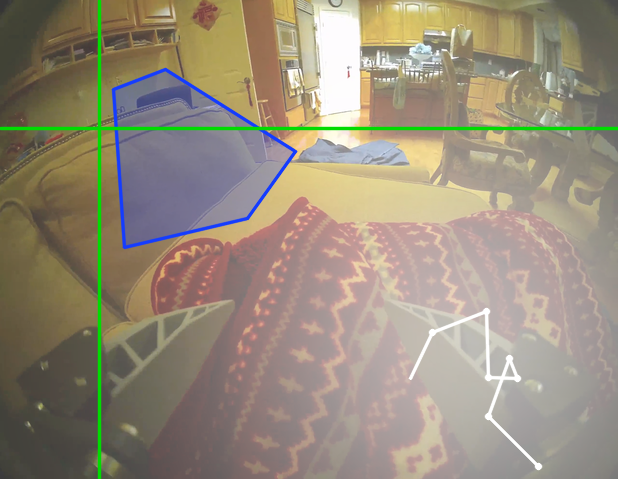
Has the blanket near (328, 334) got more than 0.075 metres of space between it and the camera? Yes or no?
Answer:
Yes
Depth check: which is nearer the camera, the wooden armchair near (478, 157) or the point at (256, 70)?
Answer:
The wooden armchair near (478, 157)
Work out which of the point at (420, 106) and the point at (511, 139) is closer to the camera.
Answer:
The point at (511, 139)
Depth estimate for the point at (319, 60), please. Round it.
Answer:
4.2 metres
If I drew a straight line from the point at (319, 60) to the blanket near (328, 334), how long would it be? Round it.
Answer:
5.4 metres
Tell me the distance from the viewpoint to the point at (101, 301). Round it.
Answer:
0.4 metres
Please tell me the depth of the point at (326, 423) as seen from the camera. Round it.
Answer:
0.1 metres
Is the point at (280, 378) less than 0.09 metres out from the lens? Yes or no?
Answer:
No
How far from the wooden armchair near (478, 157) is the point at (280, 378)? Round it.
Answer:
1.6 metres
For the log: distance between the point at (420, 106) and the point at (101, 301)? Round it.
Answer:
3.9 metres
